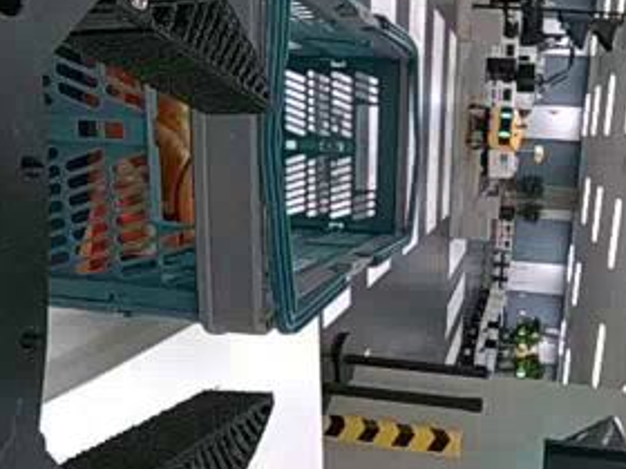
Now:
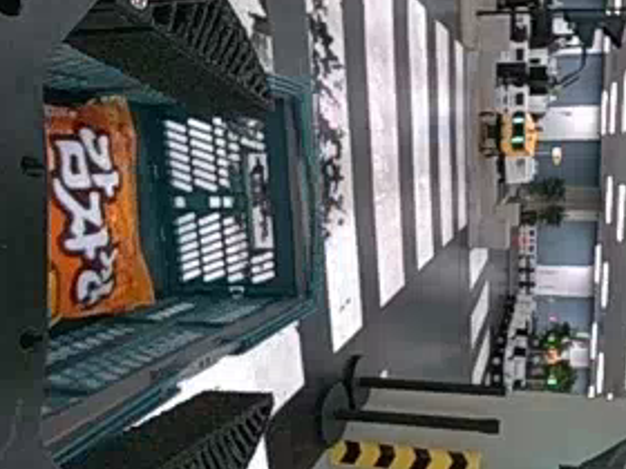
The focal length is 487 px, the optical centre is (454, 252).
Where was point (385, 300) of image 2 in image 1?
[372, 282]
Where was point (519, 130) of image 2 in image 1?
[506, 125]
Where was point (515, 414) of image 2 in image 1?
[496, 395]
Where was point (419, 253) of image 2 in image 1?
hidden
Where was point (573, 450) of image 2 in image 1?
[550, 431]
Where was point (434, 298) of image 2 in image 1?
[416, 284]
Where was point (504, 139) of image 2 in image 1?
[491, 132]
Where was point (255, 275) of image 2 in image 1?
[357, 213]
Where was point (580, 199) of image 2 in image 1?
[557, 199]
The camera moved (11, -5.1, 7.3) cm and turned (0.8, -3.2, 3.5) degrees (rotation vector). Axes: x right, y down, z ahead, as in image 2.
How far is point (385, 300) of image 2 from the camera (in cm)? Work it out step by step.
Same point in image 1: (372, 282)
Lens distortion: small
With the camera's turn undone = (372, 282) rotated by (-0.8, 3.2, -3.5) degrees = (402, 293)
Parallax in x = 402 - 385 = 17 px
Pixels from centre = 402 - 454 = -52 px
Depth = (focal length × move right - pixels from centre × move ahead) / parallax = (487 × 11 - (-52) × 7.3) / 17 = (5357 - (-379.6)) / 17 = 5736.6 / 17 = 337.4 cm
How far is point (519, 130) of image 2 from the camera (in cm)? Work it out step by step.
Same point in image 1: (506, 125)
Lens distortion: small
With the camera's turn undone = (506, 125) rotated by (-0.8, 3.2, -3.5) degrees = (526, 128)
Parallax in x = 526 - 519 = 7 px, too small to triangulate
Depth by eye ≈ 671.3 cm
